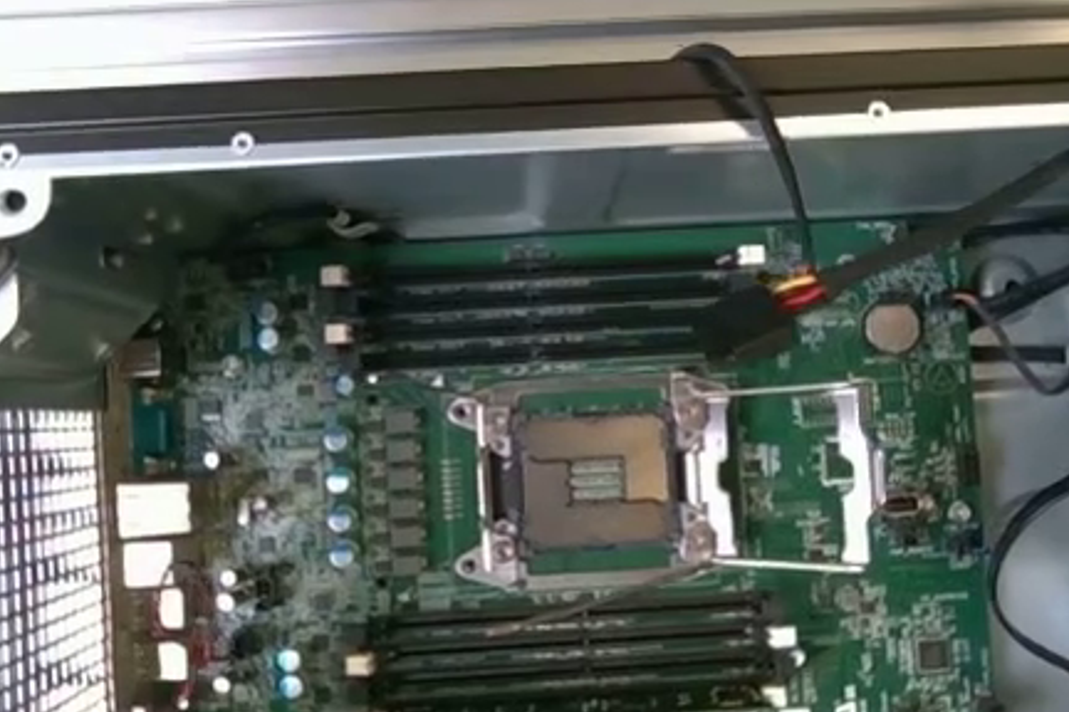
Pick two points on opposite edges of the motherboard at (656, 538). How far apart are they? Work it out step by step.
Actual span ≈ 28.7 cm
Edges: (176, 571), (979, 516)
Apparent span = √((979 - 176)² + (571 - 516)²) = 805 px
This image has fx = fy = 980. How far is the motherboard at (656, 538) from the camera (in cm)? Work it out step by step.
Depth = focal length · actual span / apparent span = 980 · 28.7 / 805 = 34.9 cm
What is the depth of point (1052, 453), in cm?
36.9
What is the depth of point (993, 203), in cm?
23.6
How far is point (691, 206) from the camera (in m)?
0.327
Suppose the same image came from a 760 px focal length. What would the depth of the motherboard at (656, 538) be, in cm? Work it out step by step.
Depth = focal length · actual span / apparent span = 760 · 28.7 / 805 = 27.1 cm
